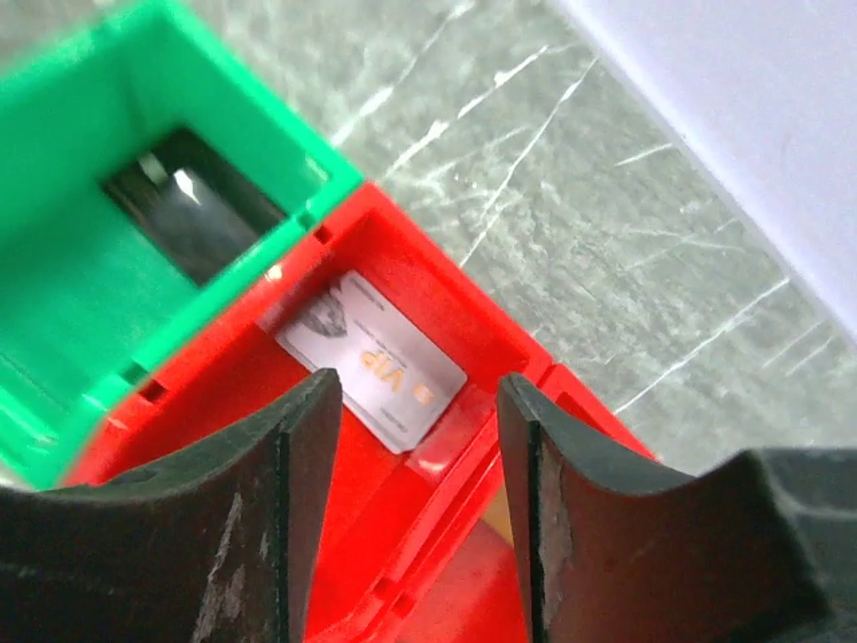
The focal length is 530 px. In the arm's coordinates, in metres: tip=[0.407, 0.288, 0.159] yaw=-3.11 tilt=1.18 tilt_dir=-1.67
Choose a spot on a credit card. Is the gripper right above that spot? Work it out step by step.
Credit card: pixel (399, 381)
Where the gripper would land: (349, 420)
Error right in the picture ≈ 0.025 m
Error up in the picture ≈ 0.021 m
Picture right, in the arm's axes = (cos(yaw), sin(yaw)) = (cos(-3.11), sin(-3.11)) = (-1.000, -0.032)
Picture up, in the arm's axes = (-sin(yaw), cos(yaw)) = (0.032, -1.000)
Move = error right * picture right + error up * picture up = 0.025 * (-1.000, -0.032) + 0.021 * (0.032, -1.000) = (-0.024, -0.022) m
Goal = tip + move = (0.407, 0.288) + (-0.024, -0.022) = (0.383, 0.266) m
Length of the move = sqrt((-0.024)^2 + (-0.022)^2) = 0.033 m
Lined up (within 0.02 m)? 0.033 >= 0.02, so no
